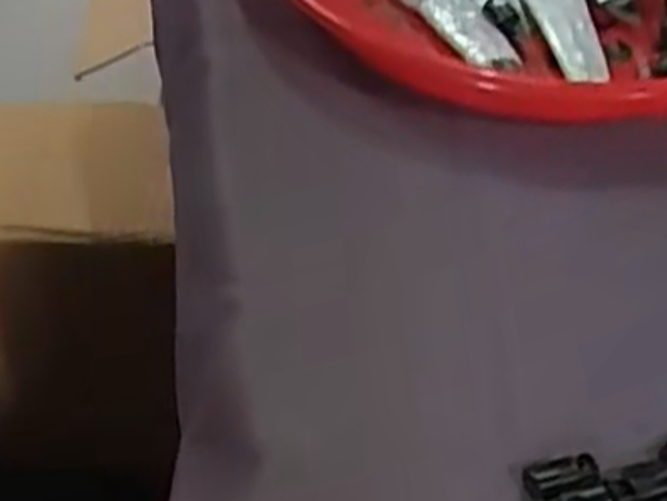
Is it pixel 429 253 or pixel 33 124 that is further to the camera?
pixel 33 124

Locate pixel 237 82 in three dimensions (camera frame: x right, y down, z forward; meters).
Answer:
(-0.041, -0.073, 0.471)

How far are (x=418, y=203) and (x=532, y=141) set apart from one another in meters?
0.049

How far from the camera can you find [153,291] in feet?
2.328

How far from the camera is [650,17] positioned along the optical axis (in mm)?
475

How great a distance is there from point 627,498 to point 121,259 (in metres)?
0.436

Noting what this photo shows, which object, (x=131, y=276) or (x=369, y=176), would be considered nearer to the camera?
(x=369, y=176)

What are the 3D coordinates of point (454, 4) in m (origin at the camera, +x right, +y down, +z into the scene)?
(0.050, -0.103, 0.465)

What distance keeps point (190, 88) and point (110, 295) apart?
0.250 metres

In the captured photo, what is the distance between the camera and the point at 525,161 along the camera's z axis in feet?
1.414

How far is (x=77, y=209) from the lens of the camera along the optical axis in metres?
0.938

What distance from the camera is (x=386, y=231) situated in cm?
43.4

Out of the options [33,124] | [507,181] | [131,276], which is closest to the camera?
[507,181]

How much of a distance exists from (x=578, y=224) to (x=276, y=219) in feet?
0.389

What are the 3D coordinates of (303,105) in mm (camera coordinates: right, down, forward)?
(-12, -59, 446)

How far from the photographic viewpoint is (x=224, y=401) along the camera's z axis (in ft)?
1.152

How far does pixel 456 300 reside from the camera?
0.460 meters

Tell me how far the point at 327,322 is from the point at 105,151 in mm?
473

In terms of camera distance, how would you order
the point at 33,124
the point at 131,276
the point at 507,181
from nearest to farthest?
1. the point at 507,181
2. the point at 131,276
3. the point at 33,124

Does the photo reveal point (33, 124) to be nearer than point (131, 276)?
No

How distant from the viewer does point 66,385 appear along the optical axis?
75.7cm

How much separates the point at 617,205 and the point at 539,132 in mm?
43

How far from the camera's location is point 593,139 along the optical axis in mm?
432
